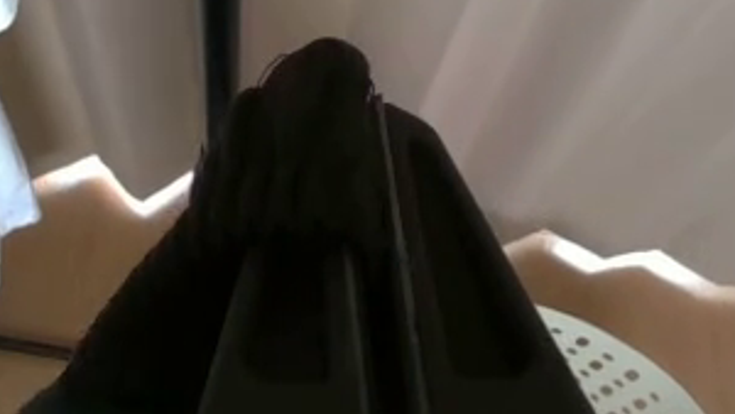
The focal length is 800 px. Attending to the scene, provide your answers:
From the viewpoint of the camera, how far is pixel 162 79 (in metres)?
1.074

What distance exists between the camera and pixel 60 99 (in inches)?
39.64

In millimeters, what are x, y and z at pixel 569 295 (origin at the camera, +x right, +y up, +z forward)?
(338, -147, 1388)

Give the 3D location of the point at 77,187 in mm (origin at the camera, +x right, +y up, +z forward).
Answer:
(-490, 33, 1310)

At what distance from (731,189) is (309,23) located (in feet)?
2.153

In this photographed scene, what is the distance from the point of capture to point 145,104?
109.9 centimetres

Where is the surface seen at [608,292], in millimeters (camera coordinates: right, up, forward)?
(408, -144, 1406)

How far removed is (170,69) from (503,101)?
0.444 m

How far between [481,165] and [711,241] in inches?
16.50

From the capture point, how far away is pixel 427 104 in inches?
41.09

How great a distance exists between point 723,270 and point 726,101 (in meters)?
0.508

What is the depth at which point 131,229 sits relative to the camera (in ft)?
4.266

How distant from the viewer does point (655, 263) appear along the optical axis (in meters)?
1.428

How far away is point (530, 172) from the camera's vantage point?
1193mm

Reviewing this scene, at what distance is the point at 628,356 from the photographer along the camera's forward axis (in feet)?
3.469

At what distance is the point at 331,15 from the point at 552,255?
26.53 inches

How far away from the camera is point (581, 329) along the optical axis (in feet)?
3.496
